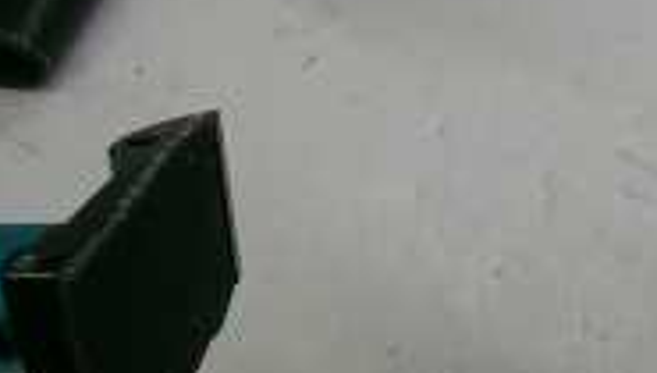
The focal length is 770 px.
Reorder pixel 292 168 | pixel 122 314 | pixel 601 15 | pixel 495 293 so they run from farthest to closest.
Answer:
pixel 601 15 → pixel 292 168 → pixel 495 293 → pixel 122 314

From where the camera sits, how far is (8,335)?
8.2cm

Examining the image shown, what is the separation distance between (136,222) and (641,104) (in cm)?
13.5

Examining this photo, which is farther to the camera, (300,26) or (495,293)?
(300,26)

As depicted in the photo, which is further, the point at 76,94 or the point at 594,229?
the point at 76,94

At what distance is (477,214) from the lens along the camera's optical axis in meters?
0.17

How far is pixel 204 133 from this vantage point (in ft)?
0.35

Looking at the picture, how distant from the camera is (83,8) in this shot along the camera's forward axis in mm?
217

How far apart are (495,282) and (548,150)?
3.8cm

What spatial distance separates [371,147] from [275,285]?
42 mm

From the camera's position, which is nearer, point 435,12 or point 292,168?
point 292,168

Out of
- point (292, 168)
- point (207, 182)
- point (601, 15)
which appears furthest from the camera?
point (601, 15)

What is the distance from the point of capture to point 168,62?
212 millimetres

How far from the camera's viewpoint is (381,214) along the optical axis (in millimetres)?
170

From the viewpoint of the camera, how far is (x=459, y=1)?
21.3 centimetres

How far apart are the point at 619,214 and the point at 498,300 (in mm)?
34

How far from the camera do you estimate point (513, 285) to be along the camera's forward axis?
153mm

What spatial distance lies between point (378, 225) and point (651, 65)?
0.08 m

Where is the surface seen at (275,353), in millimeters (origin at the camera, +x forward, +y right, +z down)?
(152, -10, 32)

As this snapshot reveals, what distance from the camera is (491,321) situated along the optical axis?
0.489 ft

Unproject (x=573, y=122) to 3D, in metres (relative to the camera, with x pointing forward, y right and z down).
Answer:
(0.179, 0.059, -0.015)

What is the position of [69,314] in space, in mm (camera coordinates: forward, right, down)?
(76, -23, 12)
